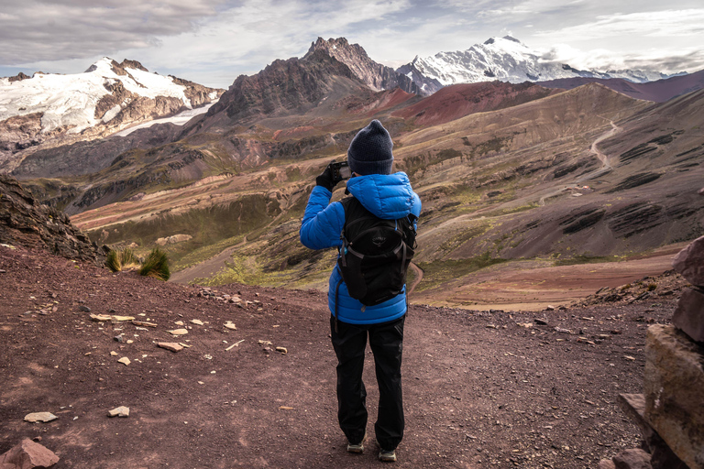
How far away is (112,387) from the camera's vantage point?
546 centimetres

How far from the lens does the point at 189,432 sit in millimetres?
4758

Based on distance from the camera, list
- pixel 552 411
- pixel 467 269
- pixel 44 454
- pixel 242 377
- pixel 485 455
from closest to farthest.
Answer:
pixel 44 454
pixel 485 455
pixel 552 411
pixel 242 377
pixel 467 269

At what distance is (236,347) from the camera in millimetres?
7816

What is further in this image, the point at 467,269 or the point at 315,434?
the point at 467,269

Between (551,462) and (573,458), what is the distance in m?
0.25

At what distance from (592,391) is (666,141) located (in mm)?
89153

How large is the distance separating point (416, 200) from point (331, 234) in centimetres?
98

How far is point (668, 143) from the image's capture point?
7356 cm

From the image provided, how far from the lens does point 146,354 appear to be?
259 inches

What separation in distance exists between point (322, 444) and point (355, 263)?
2.37m

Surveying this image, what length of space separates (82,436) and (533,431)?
5123mm

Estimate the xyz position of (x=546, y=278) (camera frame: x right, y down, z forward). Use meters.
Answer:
(16.22, 3.63, 34.16)

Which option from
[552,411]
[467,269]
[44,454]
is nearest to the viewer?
[44,454]

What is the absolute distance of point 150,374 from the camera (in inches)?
237

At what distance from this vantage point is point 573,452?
451cm

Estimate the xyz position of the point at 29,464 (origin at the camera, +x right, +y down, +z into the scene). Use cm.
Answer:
(-283, 203, 361)

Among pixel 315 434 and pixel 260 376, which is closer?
pixel 315 434

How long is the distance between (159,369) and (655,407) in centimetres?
612

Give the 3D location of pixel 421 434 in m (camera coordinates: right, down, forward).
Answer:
(0.85, 2.45, 5.02)

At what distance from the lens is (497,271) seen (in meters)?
41.9

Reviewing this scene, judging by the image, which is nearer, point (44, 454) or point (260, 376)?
point (44, 454)

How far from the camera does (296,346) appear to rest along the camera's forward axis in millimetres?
8281
